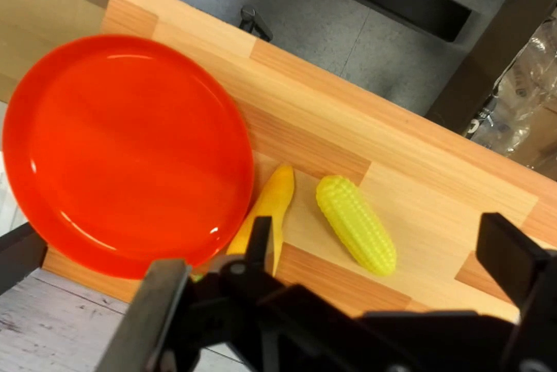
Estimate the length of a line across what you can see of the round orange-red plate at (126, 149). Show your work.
Actual size ~ 17.9 cm
Opposite edges: (9, 181), (244, 128)
Size in pixels = sqrt((244 - 9)**2 + (181 - 128)**2) = 241 px
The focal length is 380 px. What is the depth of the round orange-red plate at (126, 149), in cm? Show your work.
Distance = focal length * actual size / size in pixels = 380 * 17.9 / 241 = 28.2 cm
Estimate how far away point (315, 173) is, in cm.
30.4
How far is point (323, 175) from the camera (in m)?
0.304
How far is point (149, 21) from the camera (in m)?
0.282
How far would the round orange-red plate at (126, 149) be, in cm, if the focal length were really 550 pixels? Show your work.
Distance = focal length * actual size / size in pixels = 550 * 17.9 / 241 = 40.9 cm
